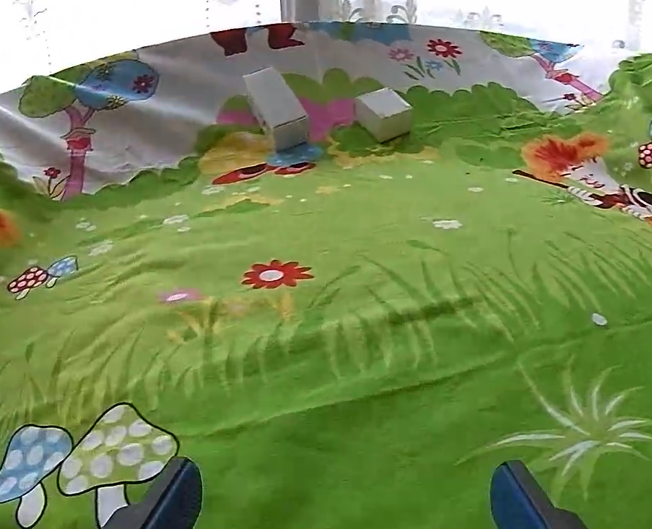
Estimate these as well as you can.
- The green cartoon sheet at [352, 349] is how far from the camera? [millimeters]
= 208
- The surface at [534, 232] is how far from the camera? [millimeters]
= 298
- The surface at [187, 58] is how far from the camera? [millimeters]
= 466
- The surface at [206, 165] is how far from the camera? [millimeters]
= 426
